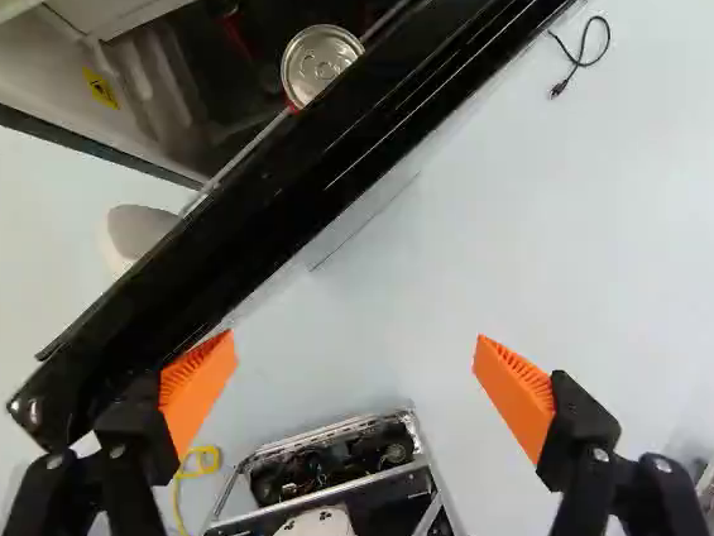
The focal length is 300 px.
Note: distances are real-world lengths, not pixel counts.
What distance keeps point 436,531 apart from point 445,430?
48.5 centimetres

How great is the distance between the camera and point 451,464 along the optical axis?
966mm

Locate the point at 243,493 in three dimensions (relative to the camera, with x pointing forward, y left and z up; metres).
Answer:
(0.890, 0.345, -0.686)

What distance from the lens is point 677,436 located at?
1.00m

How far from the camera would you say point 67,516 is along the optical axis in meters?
0.09

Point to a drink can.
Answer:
[319,65]

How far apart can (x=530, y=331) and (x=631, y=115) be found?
0.74 metres

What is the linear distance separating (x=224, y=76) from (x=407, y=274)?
2.190ft

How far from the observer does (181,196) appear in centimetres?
84.7

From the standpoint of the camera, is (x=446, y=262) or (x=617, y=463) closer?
(x=617, y=463)

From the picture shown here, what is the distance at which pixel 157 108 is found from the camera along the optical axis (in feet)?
1.15

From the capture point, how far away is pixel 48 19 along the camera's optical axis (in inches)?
8.37

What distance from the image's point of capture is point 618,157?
3.081ft

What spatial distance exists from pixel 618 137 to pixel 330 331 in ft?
3.54

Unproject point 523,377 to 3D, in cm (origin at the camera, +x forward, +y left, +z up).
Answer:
(13.9, -7.7, -5.1)

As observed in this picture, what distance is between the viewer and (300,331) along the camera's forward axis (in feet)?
3.01

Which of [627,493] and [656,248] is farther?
[656,248]
